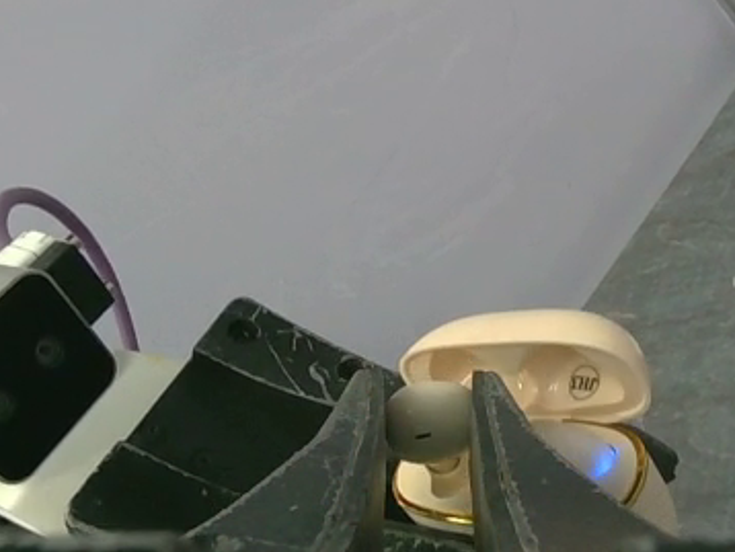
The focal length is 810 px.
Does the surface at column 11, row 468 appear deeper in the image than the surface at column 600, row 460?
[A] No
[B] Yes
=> B
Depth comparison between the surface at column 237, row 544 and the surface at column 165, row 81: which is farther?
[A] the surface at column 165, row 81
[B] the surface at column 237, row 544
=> A
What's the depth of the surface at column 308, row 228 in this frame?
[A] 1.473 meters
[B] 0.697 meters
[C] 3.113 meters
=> B
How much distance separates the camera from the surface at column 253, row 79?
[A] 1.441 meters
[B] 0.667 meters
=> B
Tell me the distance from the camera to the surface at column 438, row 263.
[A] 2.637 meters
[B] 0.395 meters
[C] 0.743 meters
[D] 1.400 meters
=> C
